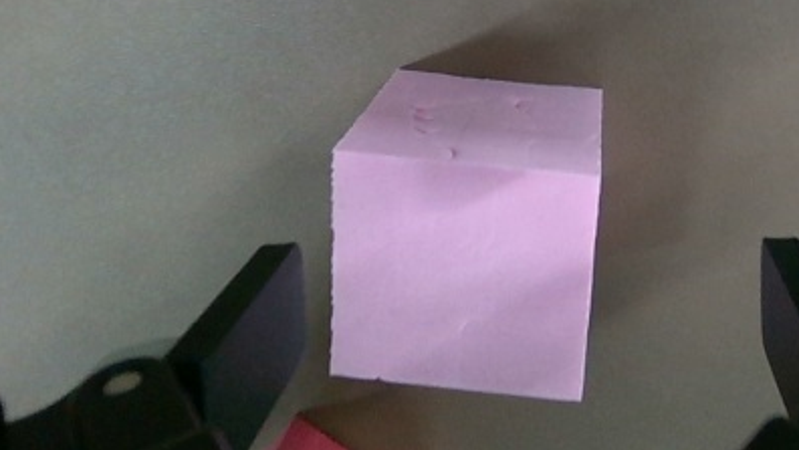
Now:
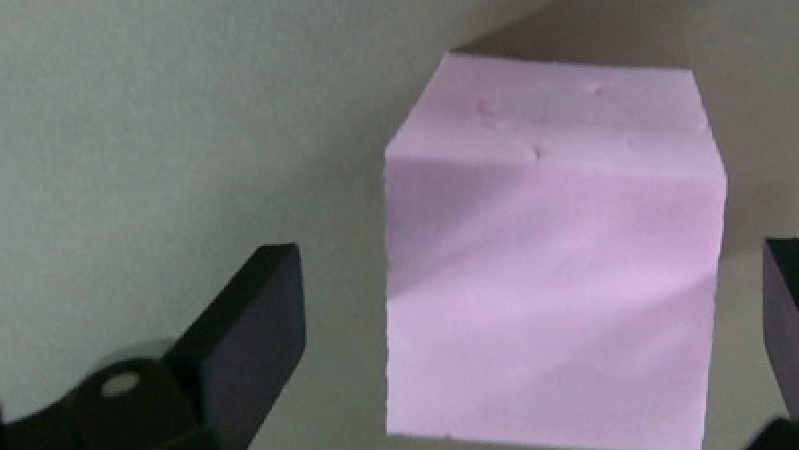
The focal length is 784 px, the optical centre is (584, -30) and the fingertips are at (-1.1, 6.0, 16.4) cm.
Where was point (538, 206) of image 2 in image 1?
[451, 196]
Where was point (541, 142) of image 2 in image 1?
[459, 144]
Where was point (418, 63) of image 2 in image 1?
[374, 77]
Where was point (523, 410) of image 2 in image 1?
[438, 359]
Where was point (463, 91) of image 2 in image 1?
[405, 101]
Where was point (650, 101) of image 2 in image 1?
[558, 114]
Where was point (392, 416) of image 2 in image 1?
[334, 362]
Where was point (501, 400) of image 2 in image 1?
[420, 351]
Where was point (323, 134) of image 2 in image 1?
[293, 133]
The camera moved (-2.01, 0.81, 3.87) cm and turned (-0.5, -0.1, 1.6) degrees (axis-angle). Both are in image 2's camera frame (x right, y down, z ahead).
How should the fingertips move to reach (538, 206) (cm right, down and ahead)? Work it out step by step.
Same point in image 1: (451, 196)
Lens distortion: small
With the camera's turn undone = (451, 196) rotated by (0.5, 0.1, -1.6) degrees = (459, 192)
Shift in x = 459 - 538 = -79 px
Pixels from centre = 459 - 584 = -125 px
Depth = (focal length · move right - pixels from centre · move ahead) / shift = (784 · (-2.01) - (-125) · 3.87) / (-79) = (-1575.84 - (-483.75)) / (-79) = -1092.09 / (-79) = 13.8 cm
Right of the camera = (x - centre x) · depth / focal length = (538 - 584) · 13.8 / 784 = -0.8 cm
Down from the camera = (y - centre y) · depth / focal length = (206 - (-30)) · 13.8 / 784 = 4.2 cm
Offset = (right, down, depth) - fingertips = (-0.8, 4.2, 13.8) - (-1.1, 6.0, 16.4) = (0.3, -1.8, -2.6) cm
Between the fingers? no
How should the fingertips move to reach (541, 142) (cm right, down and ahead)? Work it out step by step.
Same point in image 1: (459, 144)
Lens distortion: small
With the camera's turn undone = (459, 144) rotated by (0.5, 0.1, -1.6) degrees = (465, 140)
Shift in x = 465 - 541 = -76 px
Pixels from centre = 465 - 584 = -119 px
Depth = (focal length · move right - pixels from centre · move ahead) / shift = (784 · (-2.01) - (-119) · 3.87) / (-76) = (-1575.84 - (-460.53)) / (-76) = -1115.31 / (-76) = 14.7 cm
Right of the camera = (x - centre x) · depth / focal length = (541 - 584) · 14.7 / 784 = -0.8 cm
Down from the camera = (y - centre y) · depth / focal length = (142 - (-30)) · 14.7 / 784 = 3.2 cm
Offset = (right, down, depth) - fingertips = (-0.8, 3.2, 14.7) - (-1.1, 6.0, 16.4) = (0.3, -2.8, -1.7) cm
Between the fingers? no
